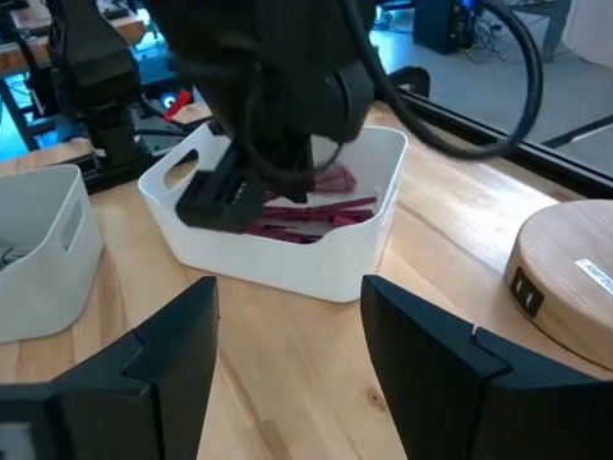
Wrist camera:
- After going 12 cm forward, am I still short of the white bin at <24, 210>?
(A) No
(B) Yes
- (B)
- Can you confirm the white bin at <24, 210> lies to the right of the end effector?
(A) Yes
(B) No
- (B)
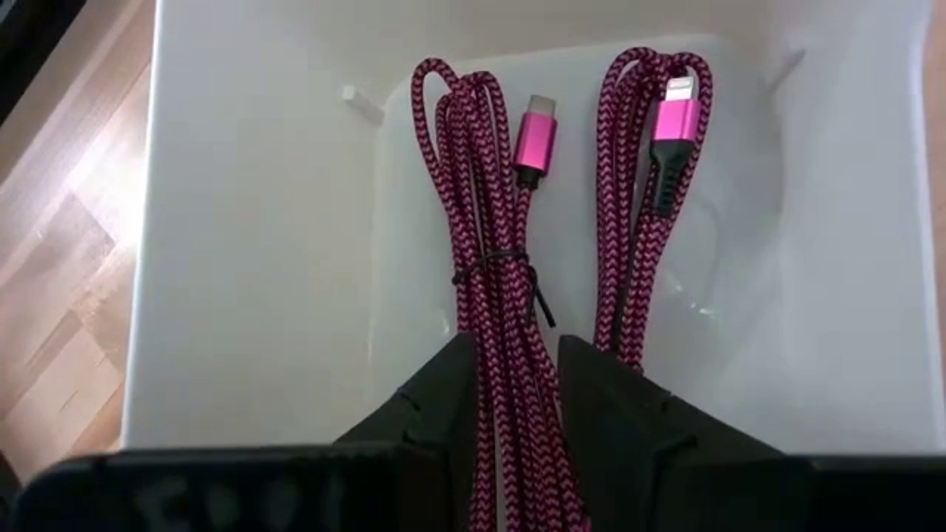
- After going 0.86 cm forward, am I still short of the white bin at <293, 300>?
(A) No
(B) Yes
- (B)
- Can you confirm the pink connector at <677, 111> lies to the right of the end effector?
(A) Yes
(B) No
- (A)
